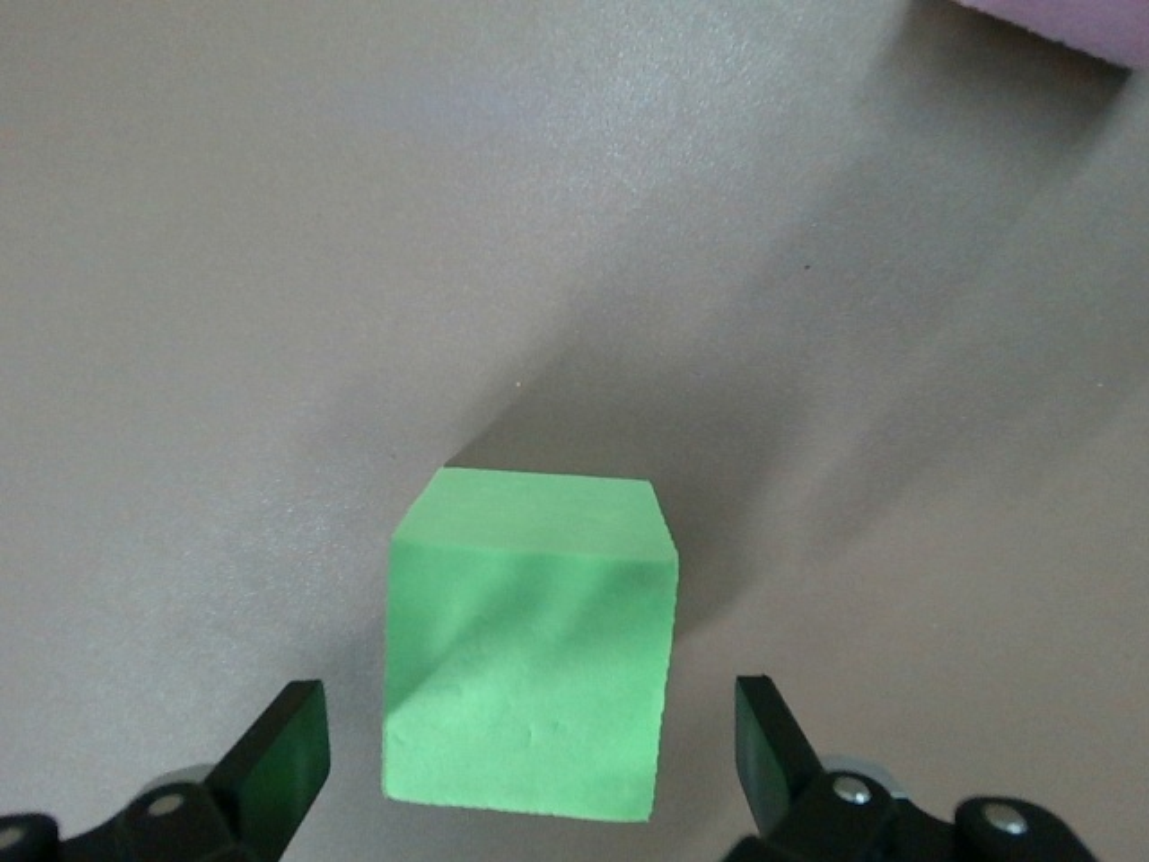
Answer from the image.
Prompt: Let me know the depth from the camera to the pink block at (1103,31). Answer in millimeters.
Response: 157 mm

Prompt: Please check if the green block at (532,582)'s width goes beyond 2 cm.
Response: yes

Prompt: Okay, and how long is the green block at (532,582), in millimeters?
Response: 79 mm

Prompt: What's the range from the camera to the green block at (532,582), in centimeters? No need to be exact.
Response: 13 cm

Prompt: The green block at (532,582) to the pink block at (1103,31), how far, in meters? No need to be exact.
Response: 0.18 m

